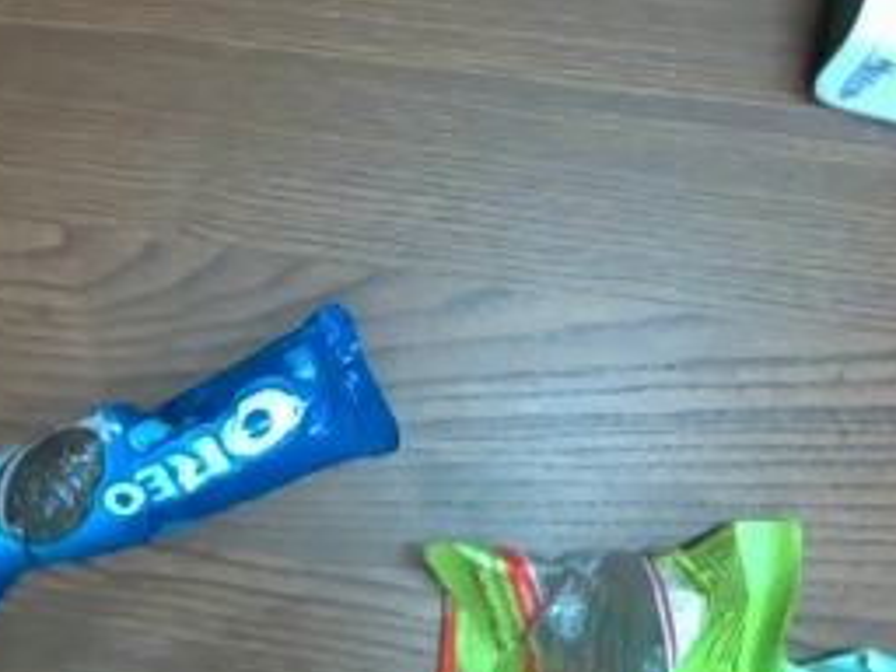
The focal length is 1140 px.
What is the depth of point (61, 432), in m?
0.436
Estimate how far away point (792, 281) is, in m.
0.473
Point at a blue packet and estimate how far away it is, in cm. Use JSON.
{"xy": [134, 470], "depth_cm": 42.6}
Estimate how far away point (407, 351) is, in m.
0.466
